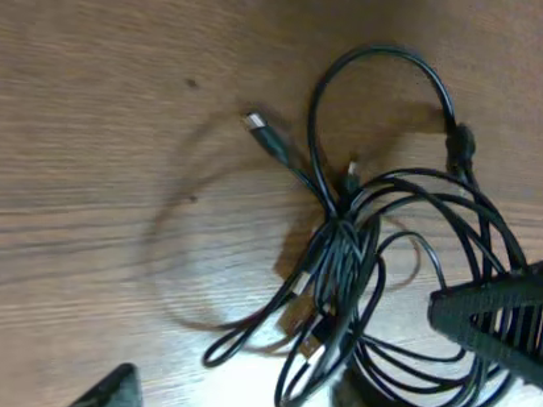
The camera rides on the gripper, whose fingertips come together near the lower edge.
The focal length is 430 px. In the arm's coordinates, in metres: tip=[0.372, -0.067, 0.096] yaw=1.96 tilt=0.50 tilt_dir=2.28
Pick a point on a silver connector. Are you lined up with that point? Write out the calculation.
Silver connector: pixel (253, 120)
Where the gripper would land: (131, 247)
Offset right in the image ≈ 0.058 m
Offset up in the image ≈ 0.053 m
Image right, in the arm's axes = (cos(yaw), sin(yaw)) = (cos(1.96), sin(1.96)) = (-0.379, 0.925)
Image up, in the arm's axes = (-sin(yaw), cos(yaw)) = (-0.925, -0.379)
Move = offset right · image right + offset up · image up = 0.058 · (-0.379, 0.925) + 0.053 · (-0.925, -0.379) = (-0.071, 0.034) m
New position = tip + move = (0.372, -0.067) + (-0.071, 0.034) = (0.301, -0.033) m
Length of the move = √((-0.071)² + 0.034²) = 0.079 m
Lined up (within 0.02 m)? 0.079 ≥ 0.02, so no
